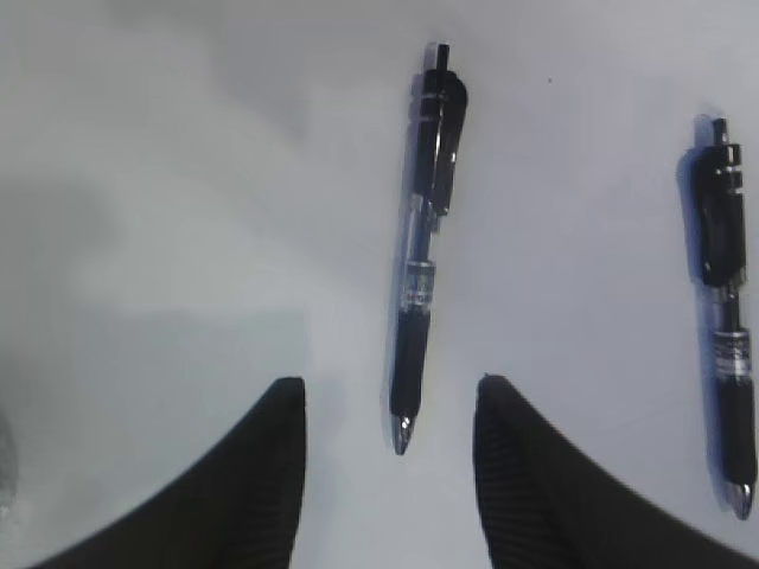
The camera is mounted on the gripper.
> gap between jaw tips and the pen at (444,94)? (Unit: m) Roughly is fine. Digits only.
0.12
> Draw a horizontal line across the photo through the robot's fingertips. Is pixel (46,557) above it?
no
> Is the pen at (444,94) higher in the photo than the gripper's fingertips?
yes
